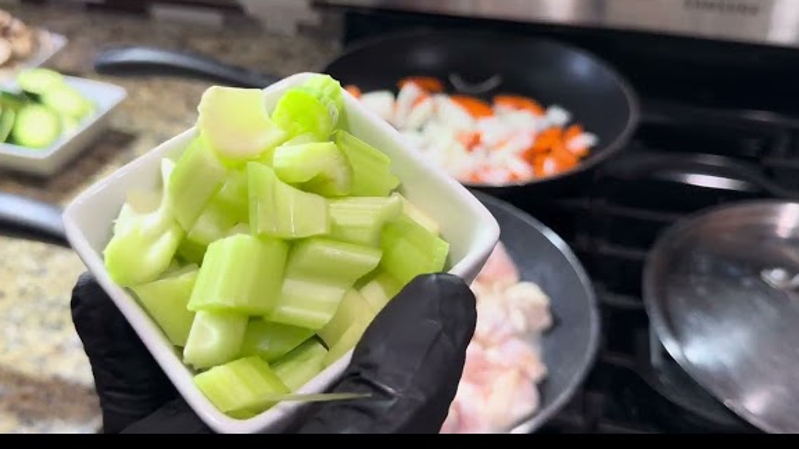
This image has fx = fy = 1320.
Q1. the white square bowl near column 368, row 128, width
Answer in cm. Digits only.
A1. 11.9

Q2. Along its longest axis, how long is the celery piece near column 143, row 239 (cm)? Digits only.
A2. 3.8

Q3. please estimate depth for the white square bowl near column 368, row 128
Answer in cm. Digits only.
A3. 42.5

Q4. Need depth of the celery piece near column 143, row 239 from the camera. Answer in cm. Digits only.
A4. 38.6

